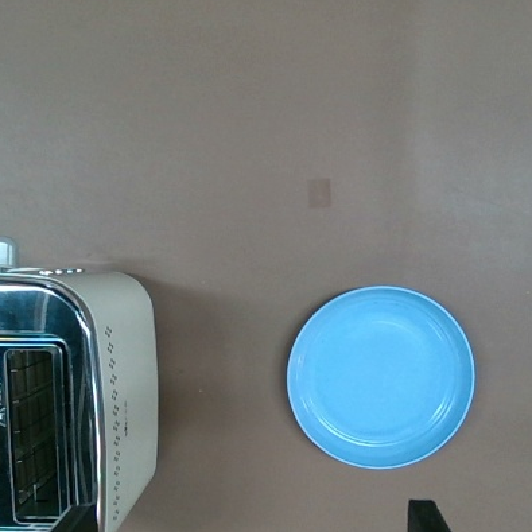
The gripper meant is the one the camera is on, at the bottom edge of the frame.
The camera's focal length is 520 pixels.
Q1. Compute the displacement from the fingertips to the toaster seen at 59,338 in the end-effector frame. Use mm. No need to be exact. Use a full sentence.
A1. Go 162 mm to the left, 26 mm up and 227 mm forward.

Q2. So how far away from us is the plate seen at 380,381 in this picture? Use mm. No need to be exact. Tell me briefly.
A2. Maybe 566 mm.

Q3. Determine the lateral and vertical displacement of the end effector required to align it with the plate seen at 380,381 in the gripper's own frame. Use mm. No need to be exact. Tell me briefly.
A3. Go 108 mm to the right and 43 mm down.

